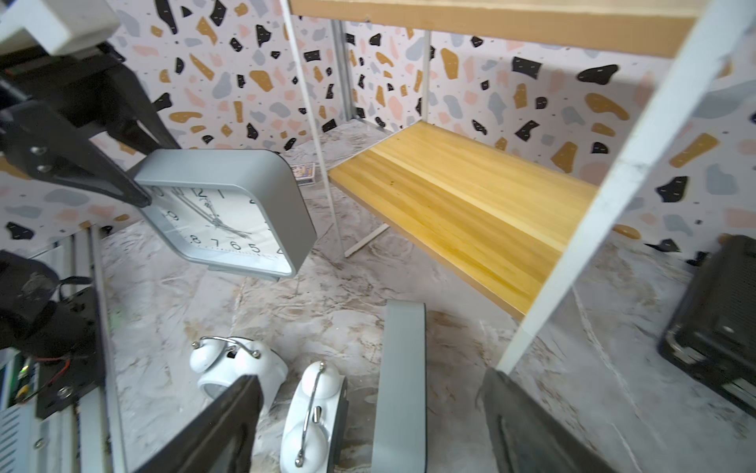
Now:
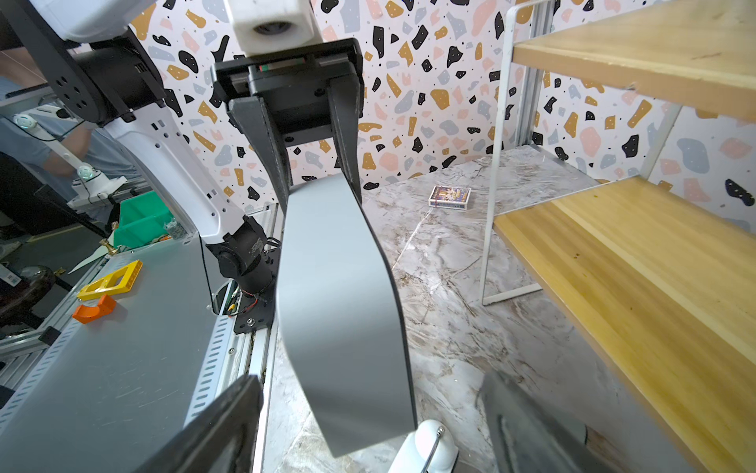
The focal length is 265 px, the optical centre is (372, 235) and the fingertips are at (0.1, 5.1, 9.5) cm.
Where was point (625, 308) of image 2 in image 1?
[425, 207]
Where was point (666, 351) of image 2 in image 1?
[450, 224]
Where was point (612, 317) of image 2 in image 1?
[419, 216]
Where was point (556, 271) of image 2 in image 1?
[380, 198]
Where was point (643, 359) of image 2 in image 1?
[439, 235]
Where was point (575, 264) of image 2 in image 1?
[392, 188]
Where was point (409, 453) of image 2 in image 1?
[299, 400]
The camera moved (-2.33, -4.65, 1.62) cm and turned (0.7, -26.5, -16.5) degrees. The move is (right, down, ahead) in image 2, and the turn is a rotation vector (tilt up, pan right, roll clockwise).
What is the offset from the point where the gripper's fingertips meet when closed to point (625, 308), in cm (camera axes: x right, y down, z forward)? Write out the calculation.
Same point in image 1: (425, 207)
Lens distortion: small, but non-square pixels can throw off triangulation
Depth ≈ 22.3 cm
Right of the camera ≈ 21.4 cm
Down from the camera ≈ 5.7 cm
From the fingertips = (right, down, depth) − fingertips = (21.4, 5.7, 22.3) − (0.1, 5.1, 9.5) = (21.3, 0.6, 12.8) cm
Between the fingers? no
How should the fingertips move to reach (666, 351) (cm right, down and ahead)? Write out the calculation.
Same point in image 1: (450, 224)
Lens distortion: small, but non-square pixels can throw off triangulation
Depth ≈ 19.5 cm
Right of the camera ≈ 21.8 cm
Down from the camera ≈ 8.0 cm
From the fingertips = (right, down, depth) − fingertips = (21.8, 8.0, 19.5) − (0.1, 5.1, 9.5) = (21.7, 2.9, 10.0) cm
Between the fingers? no
